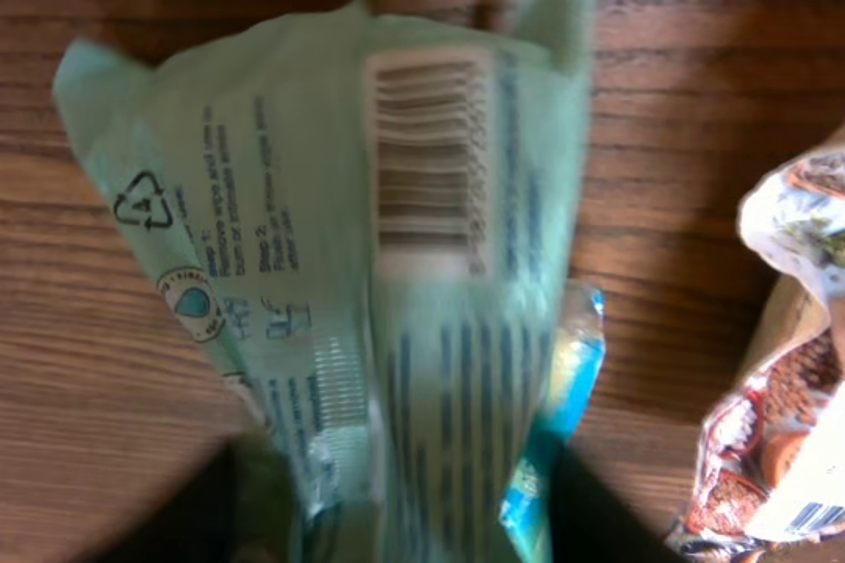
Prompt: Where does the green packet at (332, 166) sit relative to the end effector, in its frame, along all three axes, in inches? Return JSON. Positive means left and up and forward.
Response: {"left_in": 0.2, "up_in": 2.2, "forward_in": 0.1}

